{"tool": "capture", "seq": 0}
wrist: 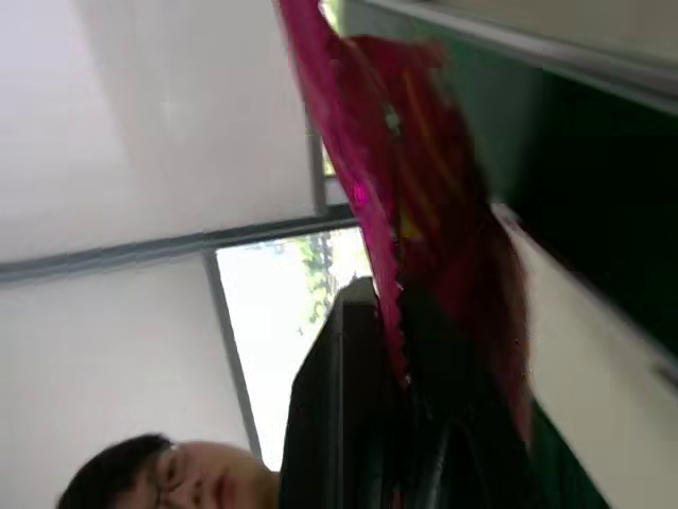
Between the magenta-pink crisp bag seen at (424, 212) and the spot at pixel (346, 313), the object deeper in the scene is the magenta-pink crisp bag seen at (424, 212).
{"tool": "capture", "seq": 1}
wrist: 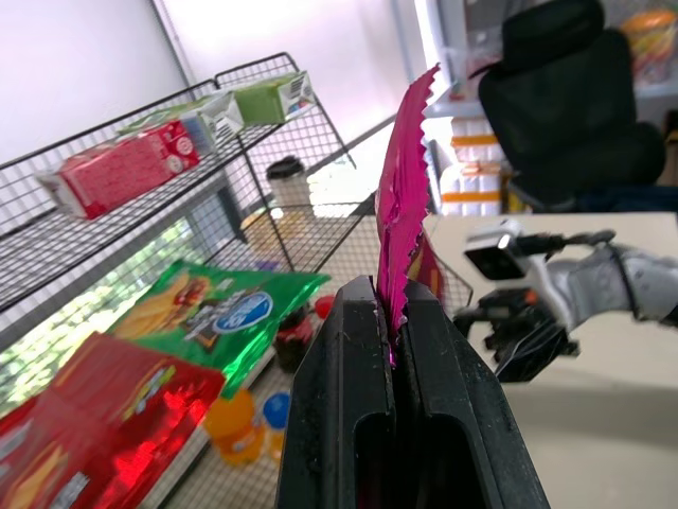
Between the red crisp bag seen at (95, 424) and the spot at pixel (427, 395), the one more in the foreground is the spot at pixel (427, 395).
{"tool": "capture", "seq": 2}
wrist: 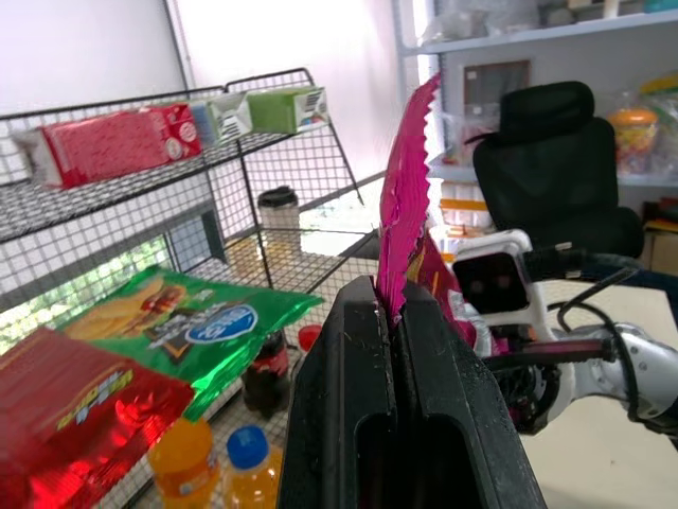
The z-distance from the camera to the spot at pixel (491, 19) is 124.5 centimeters.
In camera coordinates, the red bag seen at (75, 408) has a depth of 22.4 centimeters.
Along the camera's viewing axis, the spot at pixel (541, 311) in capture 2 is 24.1 centimeters out.
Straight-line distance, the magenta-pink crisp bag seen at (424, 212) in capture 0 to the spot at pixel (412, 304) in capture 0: 3.4 centimeters.
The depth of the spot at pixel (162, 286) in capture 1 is 42.3 centimeters.
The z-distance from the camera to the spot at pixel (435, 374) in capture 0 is 6.3 centimeters.
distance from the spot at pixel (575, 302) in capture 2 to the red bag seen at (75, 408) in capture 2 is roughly 35.3 centimeters
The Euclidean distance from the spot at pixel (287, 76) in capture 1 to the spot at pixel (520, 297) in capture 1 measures 34.4 centimeters.
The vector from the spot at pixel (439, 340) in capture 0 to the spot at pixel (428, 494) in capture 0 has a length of 2.3 centimeters.
